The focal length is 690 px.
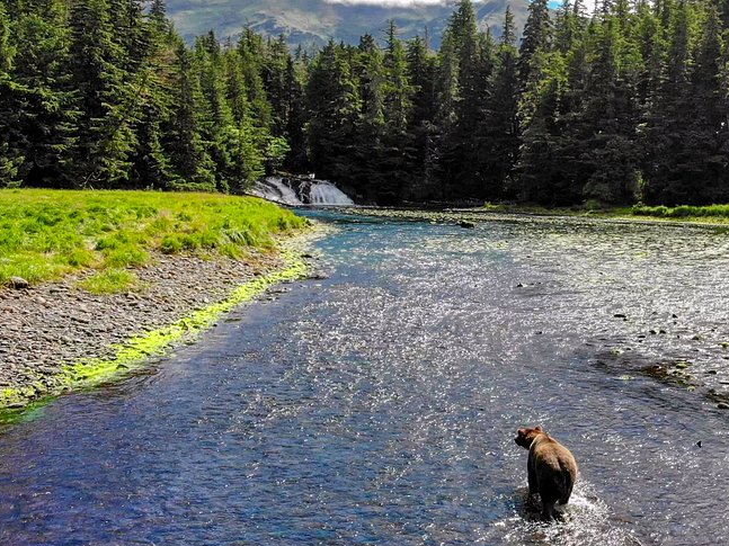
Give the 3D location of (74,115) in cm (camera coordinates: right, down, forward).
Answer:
(-2849, -1590, 7612)

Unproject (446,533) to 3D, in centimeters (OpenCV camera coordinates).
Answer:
(109, 340, 899)

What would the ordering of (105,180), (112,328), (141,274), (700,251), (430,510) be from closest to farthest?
1. (430,510)
2. (112,328)
3. (141,274)
4. (700,251)
5. (105,180)

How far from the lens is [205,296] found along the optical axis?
2560 cm

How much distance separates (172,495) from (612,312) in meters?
15.7

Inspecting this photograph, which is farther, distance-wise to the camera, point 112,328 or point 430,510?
point 112,328

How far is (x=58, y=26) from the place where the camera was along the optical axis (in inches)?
3361

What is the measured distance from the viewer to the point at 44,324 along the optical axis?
1940cm

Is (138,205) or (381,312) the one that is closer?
(381,312)

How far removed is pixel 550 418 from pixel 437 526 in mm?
4573

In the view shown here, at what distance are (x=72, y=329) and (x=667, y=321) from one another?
55.0 feet

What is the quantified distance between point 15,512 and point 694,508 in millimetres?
9311

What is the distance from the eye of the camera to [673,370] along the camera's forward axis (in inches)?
605

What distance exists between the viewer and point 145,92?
84.7 m

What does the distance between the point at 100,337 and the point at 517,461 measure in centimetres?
1251

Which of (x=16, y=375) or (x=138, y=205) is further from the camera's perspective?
(x=138, y=205)

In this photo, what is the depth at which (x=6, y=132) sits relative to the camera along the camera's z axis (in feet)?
237

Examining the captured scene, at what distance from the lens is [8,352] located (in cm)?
1730

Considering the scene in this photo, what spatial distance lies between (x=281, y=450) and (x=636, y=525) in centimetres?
597

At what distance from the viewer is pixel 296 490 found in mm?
10603

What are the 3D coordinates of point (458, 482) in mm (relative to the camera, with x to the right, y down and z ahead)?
(1437, 3189, 10439)

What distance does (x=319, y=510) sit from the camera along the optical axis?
392 inches

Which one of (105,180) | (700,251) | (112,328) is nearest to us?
(112,328)
